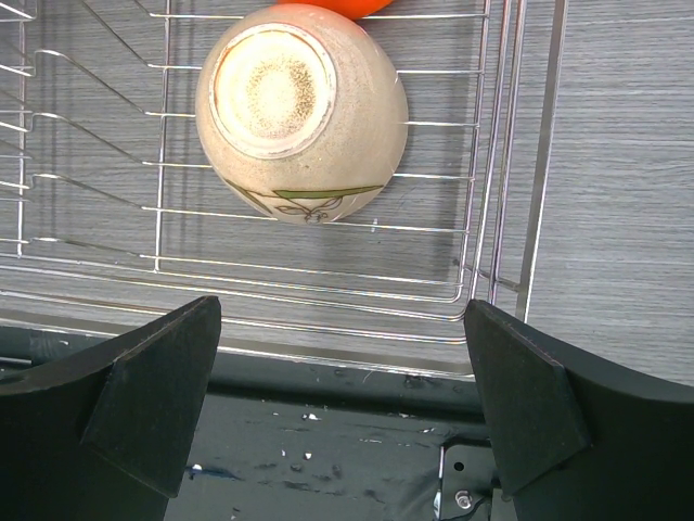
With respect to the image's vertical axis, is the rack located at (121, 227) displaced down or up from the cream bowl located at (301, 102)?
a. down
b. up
a

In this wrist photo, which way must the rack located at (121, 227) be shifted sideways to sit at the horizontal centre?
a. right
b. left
a

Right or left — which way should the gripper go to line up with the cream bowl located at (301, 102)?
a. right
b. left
b

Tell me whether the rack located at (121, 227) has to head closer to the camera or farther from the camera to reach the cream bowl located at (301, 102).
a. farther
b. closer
b

